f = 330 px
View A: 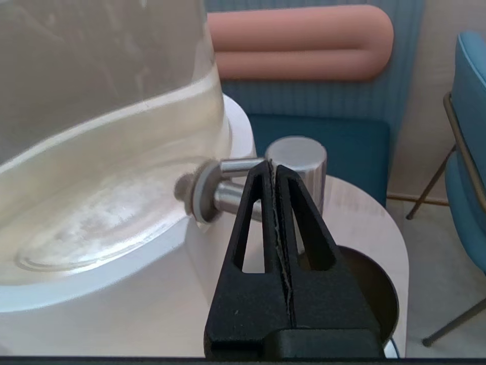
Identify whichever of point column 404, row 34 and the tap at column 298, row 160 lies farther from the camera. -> point column 404, row 34
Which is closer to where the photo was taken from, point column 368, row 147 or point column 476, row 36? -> point column 476, row 36
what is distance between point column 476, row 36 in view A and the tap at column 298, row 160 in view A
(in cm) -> approximately 80.5 centimeters
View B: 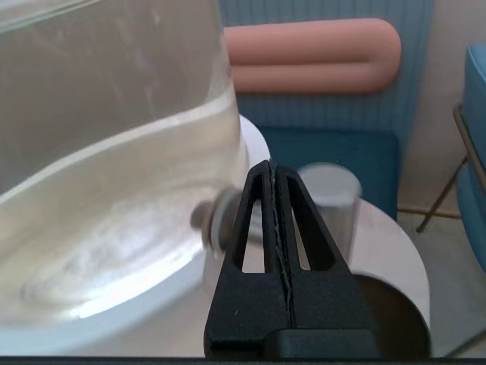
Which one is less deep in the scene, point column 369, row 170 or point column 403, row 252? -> point column 403, row 252
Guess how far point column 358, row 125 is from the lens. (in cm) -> approximately 110.8 centimeters
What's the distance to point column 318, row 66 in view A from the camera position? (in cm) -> approximately 101.3 centimeters
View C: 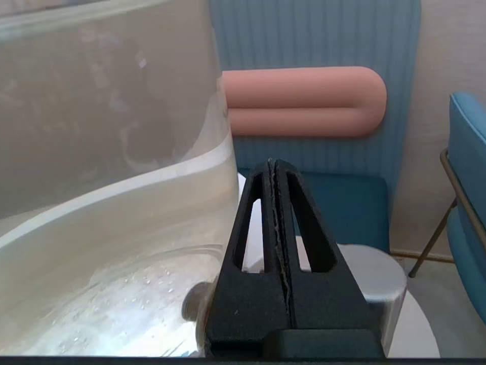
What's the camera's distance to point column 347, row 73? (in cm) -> approximately 91.7 centimeters
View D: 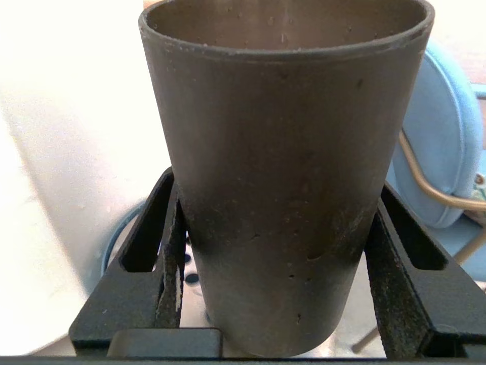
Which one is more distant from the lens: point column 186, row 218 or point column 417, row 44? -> point column 186, row 218
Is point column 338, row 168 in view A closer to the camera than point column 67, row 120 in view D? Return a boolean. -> false
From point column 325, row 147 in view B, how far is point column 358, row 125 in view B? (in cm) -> approximately 13.3 centimeters
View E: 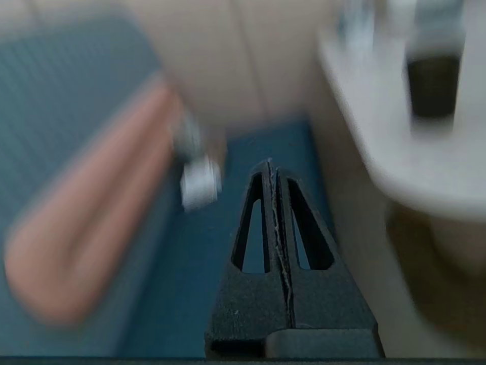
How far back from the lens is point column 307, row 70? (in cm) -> approximately 140.6 centimeters
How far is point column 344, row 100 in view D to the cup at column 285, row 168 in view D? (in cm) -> approximately 2.1 centimeters
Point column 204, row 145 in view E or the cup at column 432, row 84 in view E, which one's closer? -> the cup at column 432, row 84 in view E
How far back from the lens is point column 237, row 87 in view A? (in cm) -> approximately 120.3 centimeters
